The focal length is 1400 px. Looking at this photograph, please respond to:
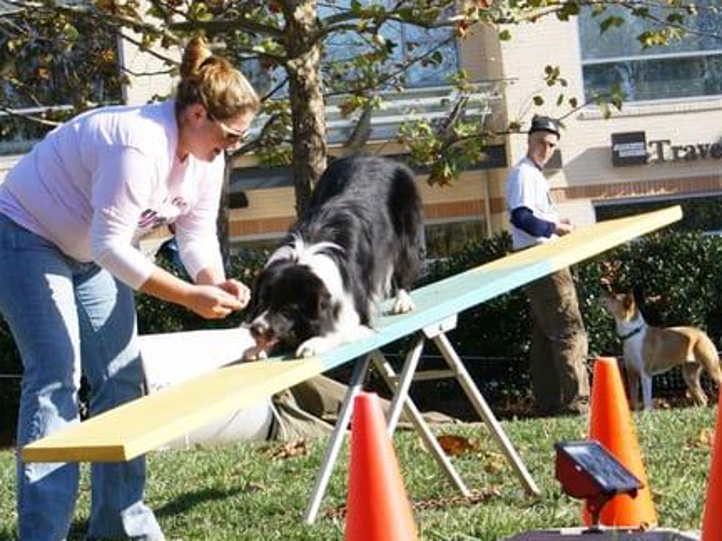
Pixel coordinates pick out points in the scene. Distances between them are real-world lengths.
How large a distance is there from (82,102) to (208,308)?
831 centimetres

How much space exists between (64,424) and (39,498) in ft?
0.81

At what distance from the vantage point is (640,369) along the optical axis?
11230 mm

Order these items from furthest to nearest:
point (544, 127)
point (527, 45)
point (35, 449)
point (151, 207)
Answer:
1. point (527, 45)
2. point (544, 127)
3. point (151, 207)
4. point (35, 449)

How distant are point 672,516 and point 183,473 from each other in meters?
2.74

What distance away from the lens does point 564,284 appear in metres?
9.19

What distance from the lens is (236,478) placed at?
642cm

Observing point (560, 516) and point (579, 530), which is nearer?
point (579, 530)

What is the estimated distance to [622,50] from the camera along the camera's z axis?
64.7ft

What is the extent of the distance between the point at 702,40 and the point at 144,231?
1625 cm

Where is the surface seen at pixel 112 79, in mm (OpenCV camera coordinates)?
(-2361, -1821, 13407)

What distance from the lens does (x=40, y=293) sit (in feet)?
14.8

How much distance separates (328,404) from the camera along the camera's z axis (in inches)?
375

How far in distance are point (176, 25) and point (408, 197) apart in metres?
3.96

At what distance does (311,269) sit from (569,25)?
1465cm

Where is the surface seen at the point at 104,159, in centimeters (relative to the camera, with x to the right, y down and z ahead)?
(-79, -34, 436)

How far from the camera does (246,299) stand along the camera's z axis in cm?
466

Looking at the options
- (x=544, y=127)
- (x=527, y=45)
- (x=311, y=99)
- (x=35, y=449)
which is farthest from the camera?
(x=527, y=45)

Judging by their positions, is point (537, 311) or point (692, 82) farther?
point (692, 82)

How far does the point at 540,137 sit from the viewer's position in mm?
8527

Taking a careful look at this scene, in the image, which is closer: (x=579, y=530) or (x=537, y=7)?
(x=579, y=530)

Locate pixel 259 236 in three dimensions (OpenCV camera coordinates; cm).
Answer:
(-149, -50, 2067)

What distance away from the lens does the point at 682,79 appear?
19942 mm
